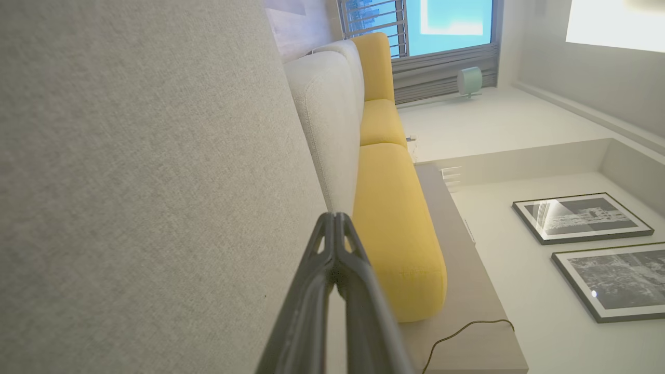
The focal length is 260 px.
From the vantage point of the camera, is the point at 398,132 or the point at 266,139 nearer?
the point at 266,139

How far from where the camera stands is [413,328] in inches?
36.57

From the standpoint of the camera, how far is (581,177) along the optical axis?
1.964 m

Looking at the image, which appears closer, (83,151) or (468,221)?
(83,151)

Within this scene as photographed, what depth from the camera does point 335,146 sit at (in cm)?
77.2

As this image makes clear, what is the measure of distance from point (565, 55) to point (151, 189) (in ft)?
12.454

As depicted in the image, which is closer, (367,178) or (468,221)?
(367,178)

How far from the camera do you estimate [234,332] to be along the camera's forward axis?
0.647 feet

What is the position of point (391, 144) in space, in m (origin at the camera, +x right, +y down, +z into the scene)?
(0.394, -0.228, 1.657)

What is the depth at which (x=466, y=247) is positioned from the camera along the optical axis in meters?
1.234

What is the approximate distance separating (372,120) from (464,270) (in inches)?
53.37

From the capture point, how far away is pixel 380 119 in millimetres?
2101

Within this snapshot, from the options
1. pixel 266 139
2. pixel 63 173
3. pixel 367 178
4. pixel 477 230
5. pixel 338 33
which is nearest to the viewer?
pixel 63 173

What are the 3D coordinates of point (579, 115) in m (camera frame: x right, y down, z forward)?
(2.345, -0.613, 2.295)

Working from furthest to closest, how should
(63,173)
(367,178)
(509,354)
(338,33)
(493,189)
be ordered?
1. (338,33)
2. (493,189)
3. (367,178)
4. (509,354)
5. (63,173)

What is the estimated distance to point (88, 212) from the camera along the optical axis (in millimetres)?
114

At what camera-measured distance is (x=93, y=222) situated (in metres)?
0.116

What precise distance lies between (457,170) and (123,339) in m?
2.211

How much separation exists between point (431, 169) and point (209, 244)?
1.956 metres

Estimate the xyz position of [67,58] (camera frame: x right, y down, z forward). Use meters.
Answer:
(-0.124, -0.057, 0.111)

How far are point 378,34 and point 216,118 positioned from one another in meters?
2.777

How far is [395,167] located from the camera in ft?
4.552

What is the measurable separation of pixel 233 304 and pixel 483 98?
3.728 m
